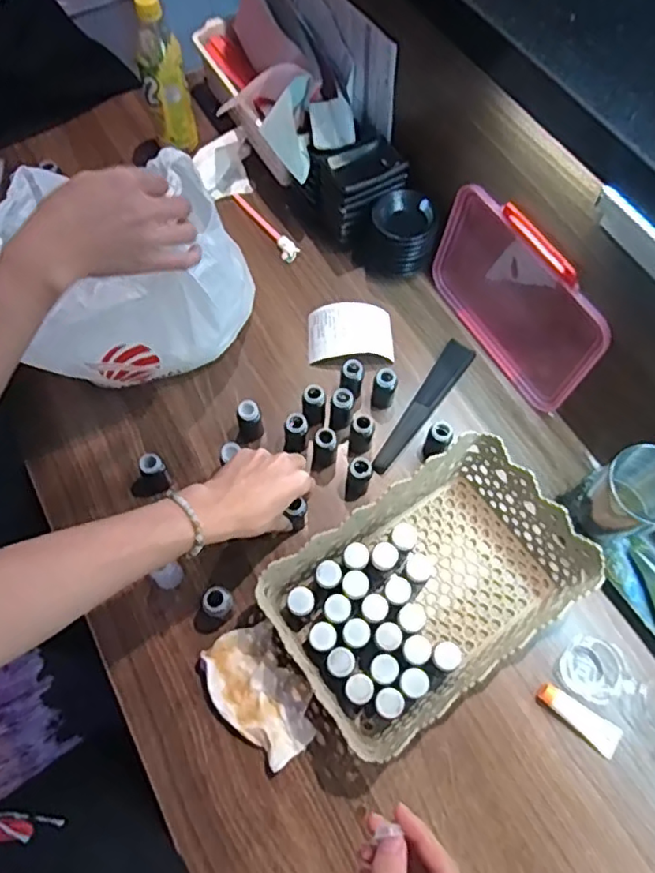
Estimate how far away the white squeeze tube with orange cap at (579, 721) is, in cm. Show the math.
Opposite edges: (543, 685), (617, 747)
Real size ≈ 9.5 cm
Size in the image = sqrt((617 - 543)^2 + (747 - 685)^2) = 97 px
Focal length ≈ 610 px
Depth = focal length * real size / size in the image = 610 * 9.5 / 97 = 59.7 cm
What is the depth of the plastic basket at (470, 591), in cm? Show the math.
Opposite edges: (308, 683), (539, 487)
Real size ≈ 30.5 cm
Size in the image = sqrt((539 - 308)^2 + (683 - 487)^2) = 303 px
Depth = focal length * real size / size in the image = 610 * 30.5 / 303 = 61.4 cm
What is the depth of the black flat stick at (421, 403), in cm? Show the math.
Opposite edges: (463, 345), (380, 475)
Real size ≈ 19.1 cm
Size in the image = sqrt((463 - 380)^2 + (475 - 345)^2) = 154 px
Depth = focal length * real size / size in the image = 610 * 19.1 / 154 = 75.7 cm
